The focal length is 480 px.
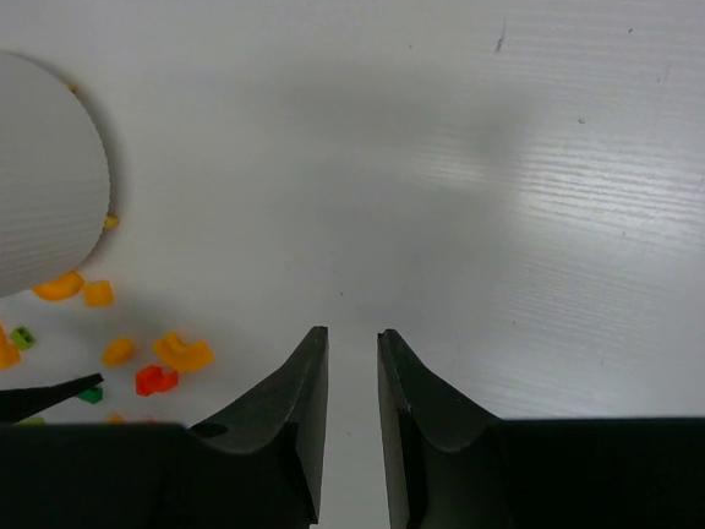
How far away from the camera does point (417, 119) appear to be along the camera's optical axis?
10.27 inches

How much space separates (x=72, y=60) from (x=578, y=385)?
36.9 centimetres

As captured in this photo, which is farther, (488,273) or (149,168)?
(149,168)

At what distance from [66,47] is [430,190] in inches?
9.93

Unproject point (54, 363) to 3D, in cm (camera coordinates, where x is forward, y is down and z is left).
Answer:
(37.2, 7.6, 23.0)

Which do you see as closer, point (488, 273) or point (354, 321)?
point (488, 273)

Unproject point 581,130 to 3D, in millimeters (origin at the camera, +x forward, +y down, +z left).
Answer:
(240, -68, -116)

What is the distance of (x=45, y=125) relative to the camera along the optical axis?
261 mm

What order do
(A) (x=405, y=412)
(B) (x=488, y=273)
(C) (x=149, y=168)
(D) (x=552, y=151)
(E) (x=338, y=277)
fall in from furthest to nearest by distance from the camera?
1. (C) (x=149, y=168)
2. (E) (x=338, y=277)
3. (B) (x=488, y=273)
4. (D) (x=552, y=151)
5. (A) (x=405, y=412)

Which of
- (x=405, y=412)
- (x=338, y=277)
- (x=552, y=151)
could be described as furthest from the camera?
(x=338, y=277)

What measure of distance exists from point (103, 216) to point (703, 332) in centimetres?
35.1

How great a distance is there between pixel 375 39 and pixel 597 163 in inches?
5.25

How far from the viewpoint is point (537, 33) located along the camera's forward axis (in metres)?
0.236

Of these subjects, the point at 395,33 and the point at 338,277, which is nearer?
the point at 395,33

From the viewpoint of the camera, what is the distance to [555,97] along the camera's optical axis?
0.240 metres

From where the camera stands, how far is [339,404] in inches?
12.23

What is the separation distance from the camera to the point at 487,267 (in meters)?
0.267

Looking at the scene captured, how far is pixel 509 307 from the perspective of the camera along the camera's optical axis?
0.268m

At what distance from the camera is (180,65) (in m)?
0.292

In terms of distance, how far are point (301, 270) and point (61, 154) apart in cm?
14.8

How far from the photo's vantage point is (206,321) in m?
0.325

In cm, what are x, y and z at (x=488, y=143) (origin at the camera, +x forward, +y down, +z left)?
(25.3, -6.4, -7.2)

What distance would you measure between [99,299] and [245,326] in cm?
10.8
